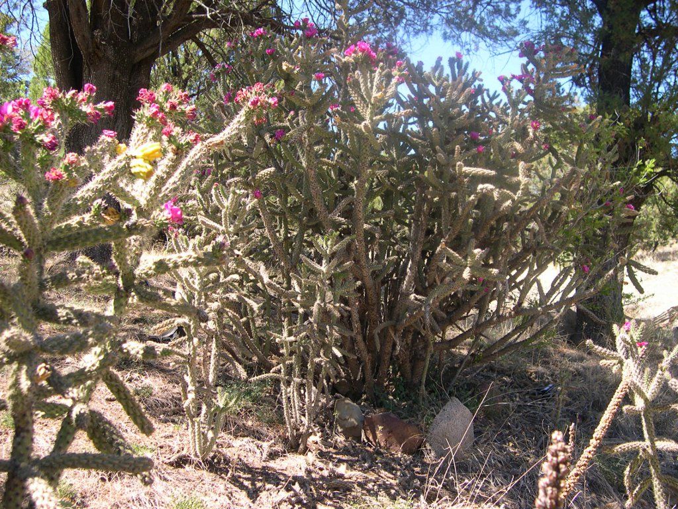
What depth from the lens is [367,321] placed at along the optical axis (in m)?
3.93

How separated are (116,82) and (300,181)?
327 cm

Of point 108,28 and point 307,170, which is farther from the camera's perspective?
point 108,28

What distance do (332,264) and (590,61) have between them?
181 inches

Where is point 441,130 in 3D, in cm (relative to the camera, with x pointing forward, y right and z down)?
(329, 64, -77)

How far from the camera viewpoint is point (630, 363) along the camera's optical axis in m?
2.76

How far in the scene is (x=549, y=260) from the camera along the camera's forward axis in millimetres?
3734

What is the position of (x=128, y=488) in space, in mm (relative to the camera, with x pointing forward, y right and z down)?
(2684, -1072, 1190)

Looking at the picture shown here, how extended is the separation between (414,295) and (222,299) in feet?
4.06

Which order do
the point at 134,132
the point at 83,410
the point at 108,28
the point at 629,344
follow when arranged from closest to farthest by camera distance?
the point at 83,410
the point at 134,132
the point at 629,344
the point at 108,28

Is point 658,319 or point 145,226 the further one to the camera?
point 658,319

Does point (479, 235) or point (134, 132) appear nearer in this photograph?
point (134, 132)

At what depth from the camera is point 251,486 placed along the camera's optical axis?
9.52 feet

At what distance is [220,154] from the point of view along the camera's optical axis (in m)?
3.61

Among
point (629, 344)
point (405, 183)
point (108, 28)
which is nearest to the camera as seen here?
point (629, 344)

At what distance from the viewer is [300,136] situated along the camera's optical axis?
308 cm

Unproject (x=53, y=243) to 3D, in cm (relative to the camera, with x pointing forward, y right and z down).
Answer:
(177, -96, -4)

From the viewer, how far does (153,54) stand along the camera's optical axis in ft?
19.1

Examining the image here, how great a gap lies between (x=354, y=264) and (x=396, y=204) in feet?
1.71

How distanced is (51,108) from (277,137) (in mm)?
1407

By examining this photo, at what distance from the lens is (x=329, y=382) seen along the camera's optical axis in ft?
12.6

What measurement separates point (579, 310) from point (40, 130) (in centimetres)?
529

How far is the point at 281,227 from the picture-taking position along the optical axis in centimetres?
389
